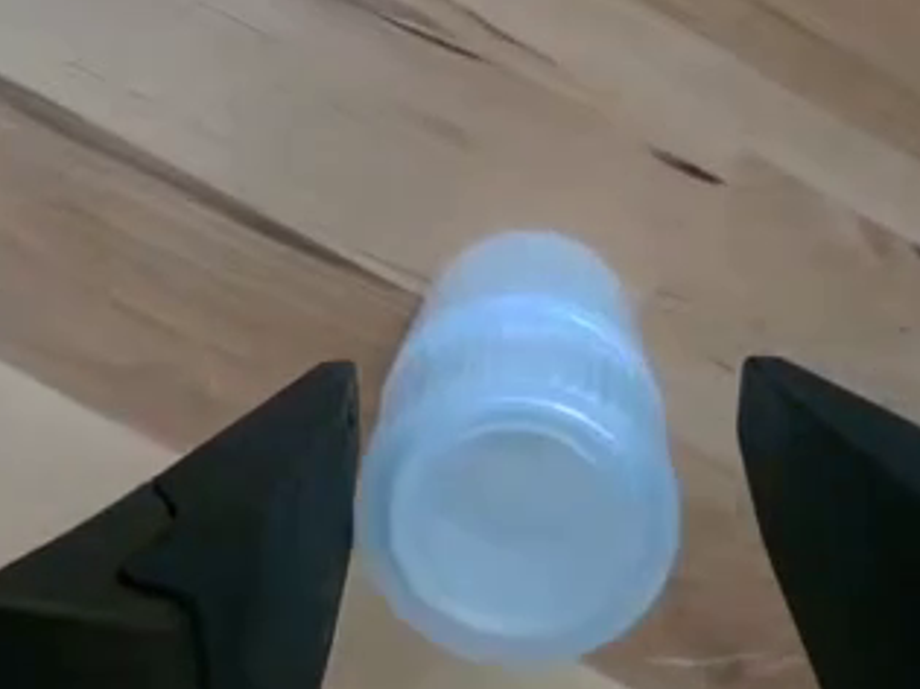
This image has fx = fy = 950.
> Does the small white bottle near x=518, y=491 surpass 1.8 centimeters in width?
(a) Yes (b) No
a
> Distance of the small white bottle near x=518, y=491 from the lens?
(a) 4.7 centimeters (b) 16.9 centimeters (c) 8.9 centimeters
c
